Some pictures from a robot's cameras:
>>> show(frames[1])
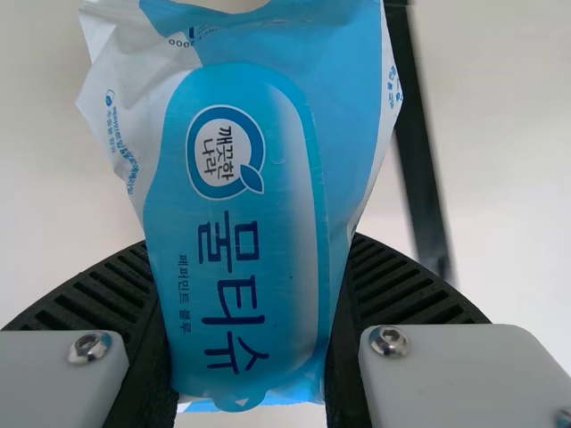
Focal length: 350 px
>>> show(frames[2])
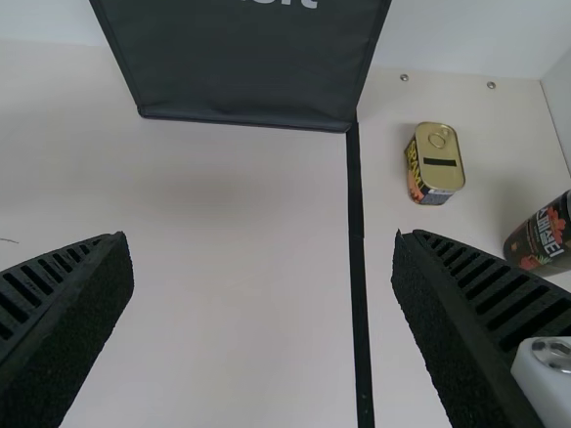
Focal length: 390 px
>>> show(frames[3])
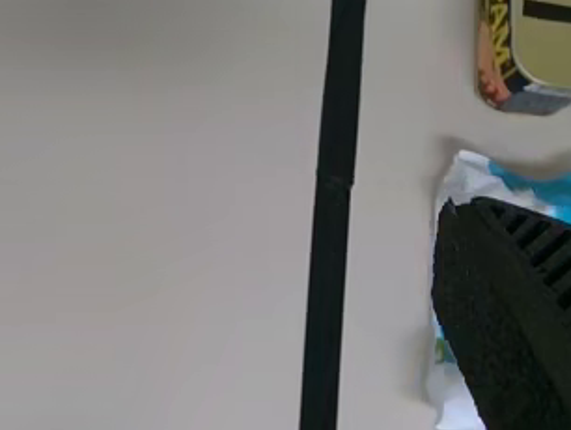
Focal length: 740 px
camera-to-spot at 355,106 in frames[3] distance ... 38 centimetres
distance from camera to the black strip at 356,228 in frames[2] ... 48 centimetres
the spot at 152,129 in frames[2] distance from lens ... 53 centimetres
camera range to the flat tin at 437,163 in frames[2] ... 47 centimetres
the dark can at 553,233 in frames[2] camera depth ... 39 centimetres
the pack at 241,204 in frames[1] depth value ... 7 centimetres
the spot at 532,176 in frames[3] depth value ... 39 centimetres
